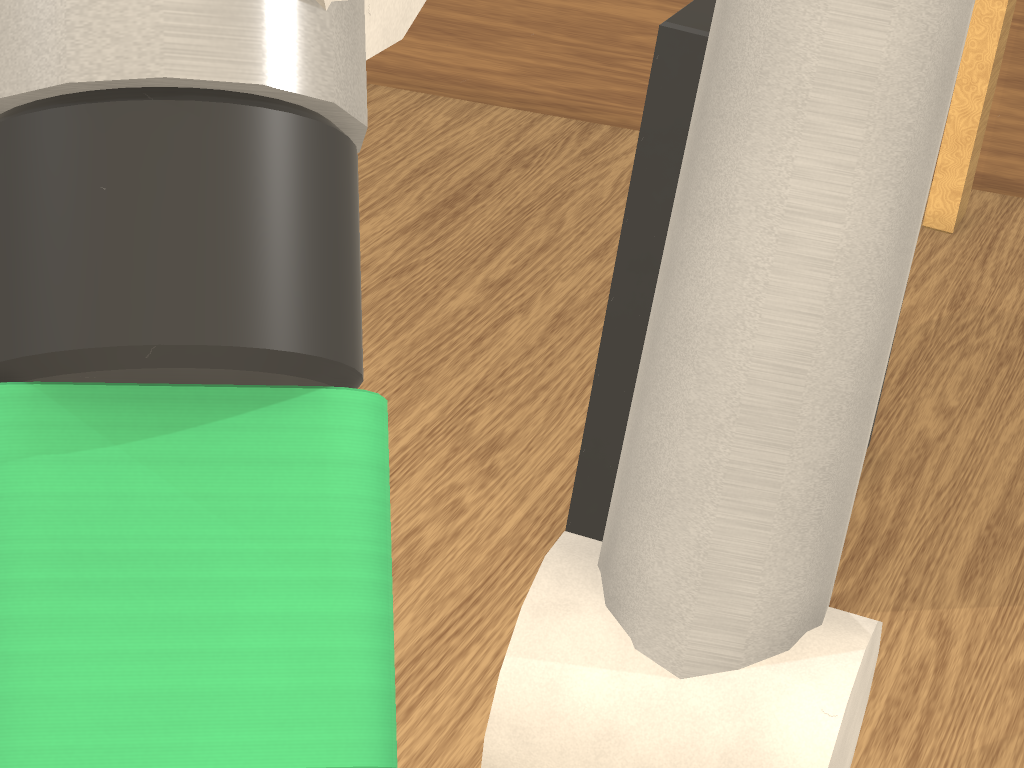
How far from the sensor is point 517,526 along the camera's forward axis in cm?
286.2

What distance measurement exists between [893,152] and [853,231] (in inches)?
0.91

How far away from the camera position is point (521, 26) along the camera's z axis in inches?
166.58

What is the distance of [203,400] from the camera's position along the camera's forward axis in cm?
41.0

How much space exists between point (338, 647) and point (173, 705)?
0.027m

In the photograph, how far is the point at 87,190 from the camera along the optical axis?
1.311 ft

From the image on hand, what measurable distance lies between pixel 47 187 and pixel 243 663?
7.9 cm

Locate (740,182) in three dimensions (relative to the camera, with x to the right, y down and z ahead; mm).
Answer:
(61, -53, 696)

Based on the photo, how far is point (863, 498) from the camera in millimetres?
3077

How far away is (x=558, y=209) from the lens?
3858mm

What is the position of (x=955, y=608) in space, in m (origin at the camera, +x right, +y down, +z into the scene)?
(0.481, 0.243, 2.848)

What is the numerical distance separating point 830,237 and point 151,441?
1.060ft

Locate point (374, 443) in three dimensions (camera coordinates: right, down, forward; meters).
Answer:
(-0.022, 0.010, 0.420)

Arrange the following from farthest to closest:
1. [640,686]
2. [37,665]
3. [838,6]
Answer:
1. [640,686]
2. [838,6]
3. [37,665]

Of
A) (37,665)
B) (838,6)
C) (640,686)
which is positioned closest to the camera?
(37,665)

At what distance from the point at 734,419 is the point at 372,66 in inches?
142.26

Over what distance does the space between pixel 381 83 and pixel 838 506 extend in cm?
360.4

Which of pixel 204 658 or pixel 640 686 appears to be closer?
pixel 204 658

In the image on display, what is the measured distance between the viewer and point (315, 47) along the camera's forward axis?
41.5cm

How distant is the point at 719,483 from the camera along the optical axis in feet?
2.352

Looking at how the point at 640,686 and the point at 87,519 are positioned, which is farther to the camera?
the point at 640,686

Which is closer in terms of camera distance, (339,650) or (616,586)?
(339,650)

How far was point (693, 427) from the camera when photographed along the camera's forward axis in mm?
717
